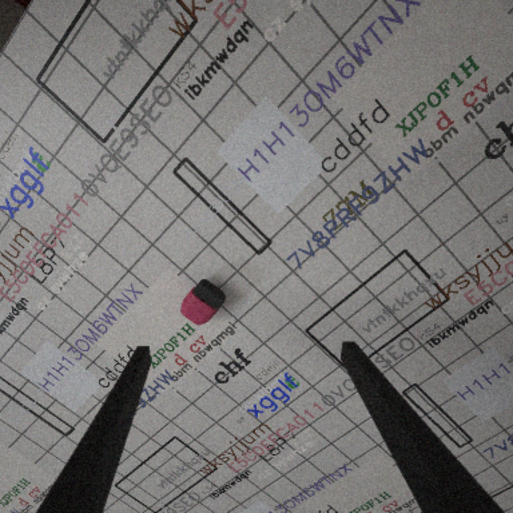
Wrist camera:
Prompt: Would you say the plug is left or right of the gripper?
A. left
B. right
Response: A

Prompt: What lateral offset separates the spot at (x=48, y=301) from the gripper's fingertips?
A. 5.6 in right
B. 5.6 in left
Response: B

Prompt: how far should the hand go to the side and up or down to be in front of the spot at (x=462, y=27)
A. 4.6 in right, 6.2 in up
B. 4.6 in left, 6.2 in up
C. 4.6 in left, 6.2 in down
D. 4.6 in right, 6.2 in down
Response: A

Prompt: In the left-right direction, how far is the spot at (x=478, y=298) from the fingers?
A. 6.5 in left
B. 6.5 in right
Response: B

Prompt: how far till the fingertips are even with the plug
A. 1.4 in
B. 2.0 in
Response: B

